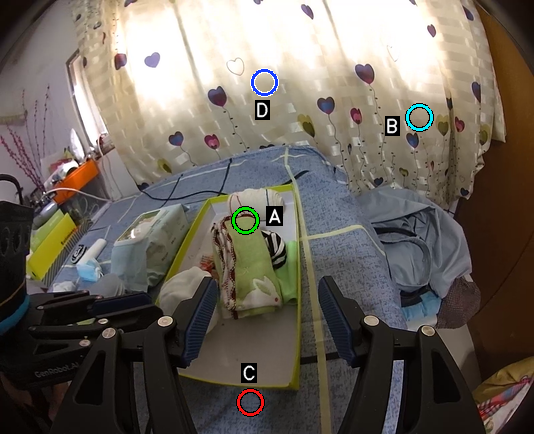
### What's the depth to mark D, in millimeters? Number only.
448

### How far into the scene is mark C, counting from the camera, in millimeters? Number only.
125

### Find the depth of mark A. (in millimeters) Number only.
231

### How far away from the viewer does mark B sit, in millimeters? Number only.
411

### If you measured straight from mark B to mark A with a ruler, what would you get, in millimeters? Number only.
594

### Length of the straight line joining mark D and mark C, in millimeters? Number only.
622

